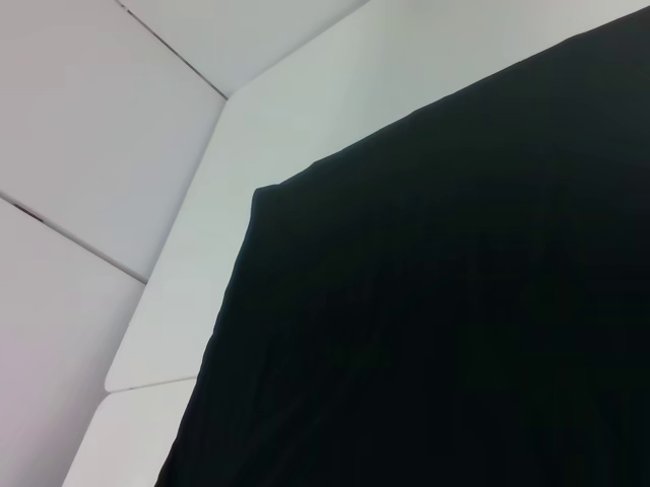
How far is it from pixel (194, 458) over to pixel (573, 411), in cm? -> 37.6 centimeters
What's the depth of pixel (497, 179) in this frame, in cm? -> 51.6 centimeters
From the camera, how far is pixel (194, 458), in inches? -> 23.5 inches
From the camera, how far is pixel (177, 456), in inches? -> 24.3 inches
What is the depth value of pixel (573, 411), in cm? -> 36.3 centimeters
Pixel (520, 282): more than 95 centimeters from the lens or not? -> no
